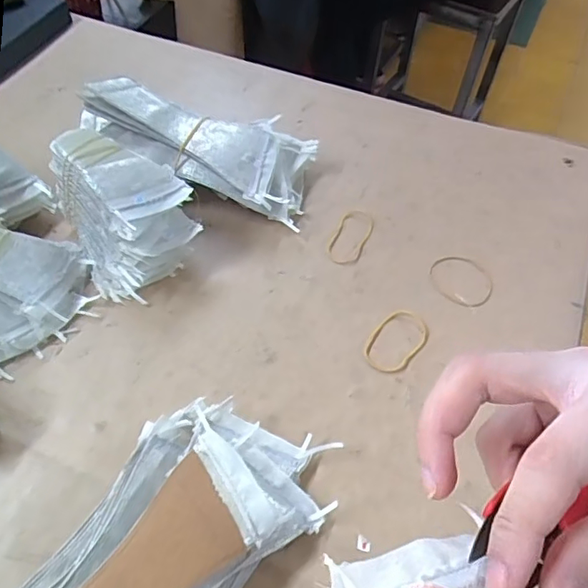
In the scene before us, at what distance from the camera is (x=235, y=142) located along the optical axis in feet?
1.43

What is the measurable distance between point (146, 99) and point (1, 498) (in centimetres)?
31.4

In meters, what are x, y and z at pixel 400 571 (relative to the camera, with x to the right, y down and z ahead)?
(0.033, 0.087, 0.166)

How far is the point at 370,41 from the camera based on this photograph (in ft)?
4.64

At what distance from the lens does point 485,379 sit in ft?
0.61

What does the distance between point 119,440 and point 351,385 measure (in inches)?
6.15

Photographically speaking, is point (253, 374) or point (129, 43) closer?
point (253, 374)

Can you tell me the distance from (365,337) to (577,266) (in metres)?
0.18

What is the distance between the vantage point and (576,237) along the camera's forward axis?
43.9cm

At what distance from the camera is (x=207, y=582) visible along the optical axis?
258mm

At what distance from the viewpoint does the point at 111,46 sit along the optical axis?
602 millimetres

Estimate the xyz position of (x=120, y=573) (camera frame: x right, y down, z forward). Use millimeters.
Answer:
(-82, 132, 251)

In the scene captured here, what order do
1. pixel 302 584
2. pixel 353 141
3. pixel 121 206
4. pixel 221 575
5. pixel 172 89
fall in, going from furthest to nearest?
1. pixel 172 89
2. pixel 353 141
3. pixel 121 206
4. pixel 302 584
5. pixel 221 575

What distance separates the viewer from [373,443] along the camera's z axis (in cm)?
34.4

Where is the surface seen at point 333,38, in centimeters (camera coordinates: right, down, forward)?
(10.7, -68.5, 142.4)

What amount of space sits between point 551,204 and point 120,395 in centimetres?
38.7

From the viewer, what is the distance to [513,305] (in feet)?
1.33

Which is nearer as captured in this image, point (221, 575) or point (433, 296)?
point (221, 575)

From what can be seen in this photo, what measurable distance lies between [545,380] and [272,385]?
8.26 inches

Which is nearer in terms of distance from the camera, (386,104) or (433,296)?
(433,296)

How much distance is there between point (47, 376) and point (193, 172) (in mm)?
192

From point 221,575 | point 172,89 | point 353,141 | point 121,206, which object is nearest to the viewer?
point 221,575

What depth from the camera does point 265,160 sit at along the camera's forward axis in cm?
44.0
